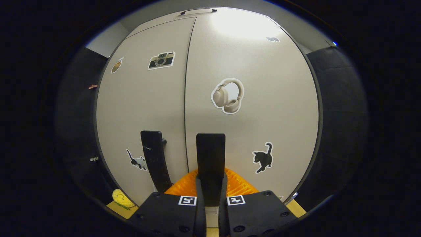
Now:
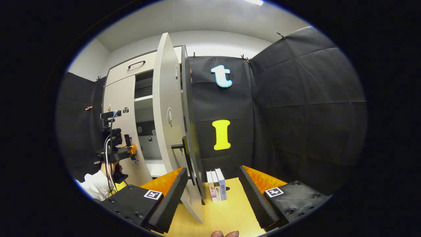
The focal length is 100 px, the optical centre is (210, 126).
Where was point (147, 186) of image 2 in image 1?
on the gripper
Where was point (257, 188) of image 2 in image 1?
on the gripper
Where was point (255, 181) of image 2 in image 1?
on the gripper
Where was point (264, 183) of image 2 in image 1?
on the gripper
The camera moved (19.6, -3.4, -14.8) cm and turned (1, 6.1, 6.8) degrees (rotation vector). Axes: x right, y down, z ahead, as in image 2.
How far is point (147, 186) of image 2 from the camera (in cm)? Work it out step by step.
In image 1: it moves with the camera, so can't triangulate
Depth: about 6.6 cm
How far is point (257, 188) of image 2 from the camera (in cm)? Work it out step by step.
In image 1: it moves with the camera, so can't triangulate
Depth: about 6.9 cm
